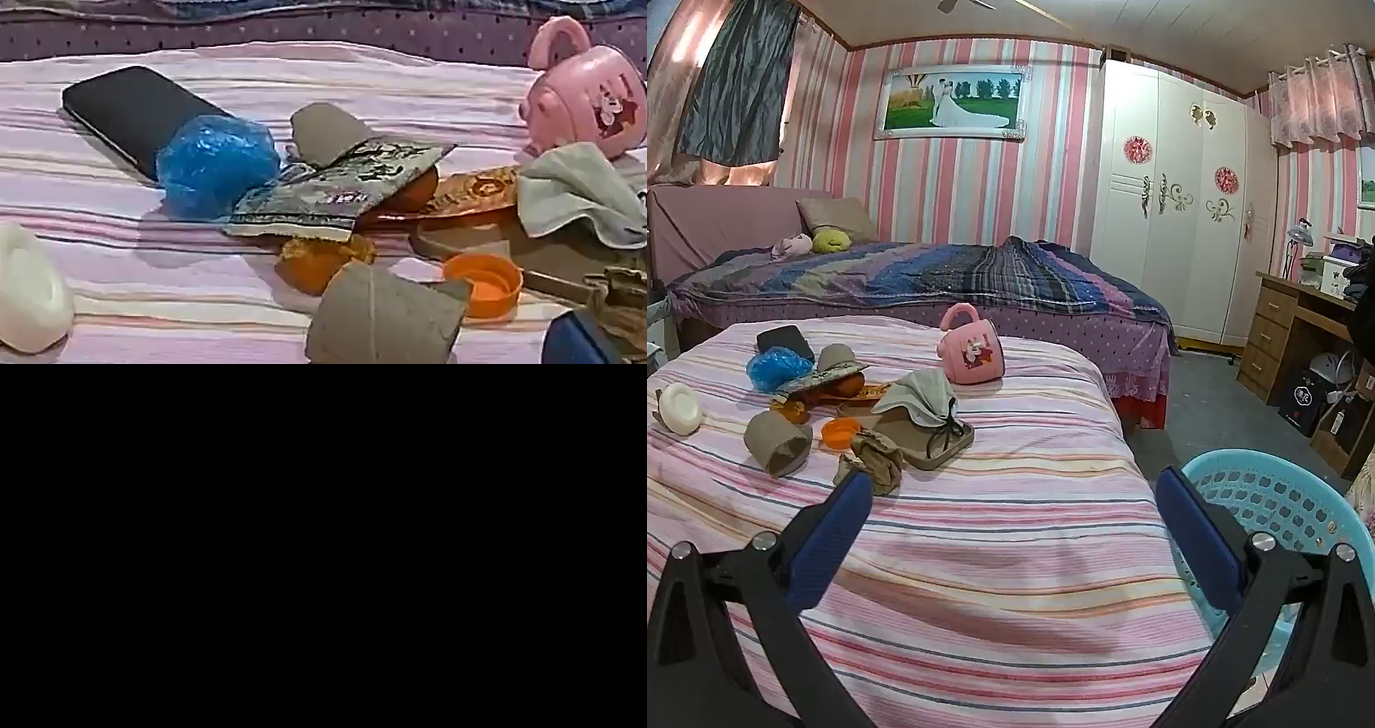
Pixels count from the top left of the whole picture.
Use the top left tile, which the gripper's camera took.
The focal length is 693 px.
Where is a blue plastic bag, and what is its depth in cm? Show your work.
Pixel: (215, 164)
Opposite edges: (162, 203), (263, 125)
Size in pixels = √((263 − 162)² + (203 − 125)²) = 128 px
True size ≈ 7.1 cm
Distance from the camera = focal length × true size / size in pixels = 693 × 7.1 / 128 = 38.4 cm
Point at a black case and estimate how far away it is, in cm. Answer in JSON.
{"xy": [135, 112], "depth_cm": 48.4}
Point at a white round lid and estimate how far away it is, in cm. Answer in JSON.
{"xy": [18, 287], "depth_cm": 27.4}
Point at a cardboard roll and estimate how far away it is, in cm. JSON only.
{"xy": [383, 332], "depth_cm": 25.1}
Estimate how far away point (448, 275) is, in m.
0.320
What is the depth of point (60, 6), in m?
1.040
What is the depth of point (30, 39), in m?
1.066
